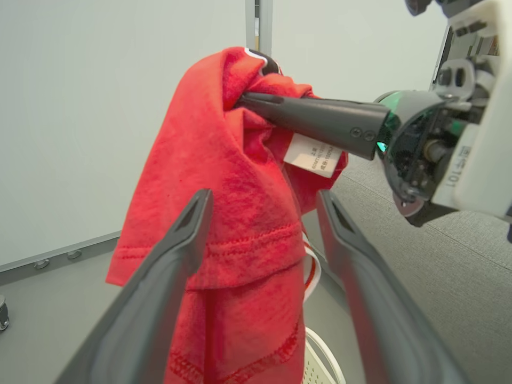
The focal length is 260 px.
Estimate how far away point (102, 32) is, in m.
0.566
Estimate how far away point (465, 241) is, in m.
0.395
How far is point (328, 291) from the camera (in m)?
0.699
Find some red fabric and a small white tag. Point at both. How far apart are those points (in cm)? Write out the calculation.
Red fabric: at (220, 148), depth ≈ 11.5 cm
Small white tag: at (312, 155), depth ≈ 13.7 cm
Offset across the image ≈ 4.5 cm
Depth offset = 13.7 − 11.5 = 2.2 cm
Distance = √(offset across the image² + depth offset²) = √(4.5² + 2.2²) = 5.0 cm
